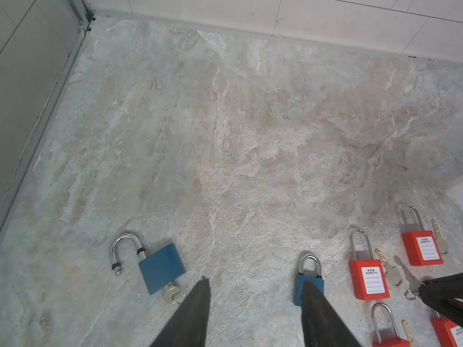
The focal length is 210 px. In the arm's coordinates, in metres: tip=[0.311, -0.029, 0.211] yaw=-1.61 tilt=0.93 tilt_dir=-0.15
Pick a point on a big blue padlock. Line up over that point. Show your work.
Big blue padlock: pixel (162, 268)
Going straight down, the gripper lands at: (228, 284)
Error right in the image ≈ -0.082 m
Error up in the image ≈ 0.018 m
Image right, in the arm's axes = (cos(yaw), sin(yaw)) = (cos(-1.61), sin(-1.61)) = (-0.039, -0.999)
Image up, in the arm's axes = (-sin(yaw), cos(yaw)) = (0.999, -0.039)
Move = error right · image right + error up · image up = -0.082 · (-0.039, -0.999) + 0.018 · (0.999, -0.039) = (0.021, 0.081) m
Goal = tip + move = (0.311, -0.029) + (0.021, 0.081) = (0.332, 0.052) m
Distance to move = √(0.021² + 0.081²) = 0.084 m
Lined up already (within 0.02 m)? 0.084 ≥ 0.02, so no
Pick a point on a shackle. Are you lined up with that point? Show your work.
Shackle: pixel (126, 235)
Going straight down, the gripper lands at: (228, 284)
Error right in the image ≈ -0.135 m
Error up in the image ≈ 0.055 m
Image right, in the arm's axes = (cos(yaw), sin(yaw)) = (cos(-1.61), sin(-1.61)) = (-0.039, -0.999)
Image up, in the arm's axes = (-sin(yaw), cos(yaw)) = (0.999, -0.039)
Move = error right · image right + error up · image up = -0.135 · (-0.039, -0.999) + 0.055 · (0.999, -0.039) = (0.060, 0.133) m
Goal = tip + move = (0.311, -0.029) + (0.060, 0.133) = (0.371, 0.104) m
Distance to move = √(0.060² + 0.133²) = 0.146 m
Lined up (within 0.02 m)? 0.146 ≥ 0.02, so no
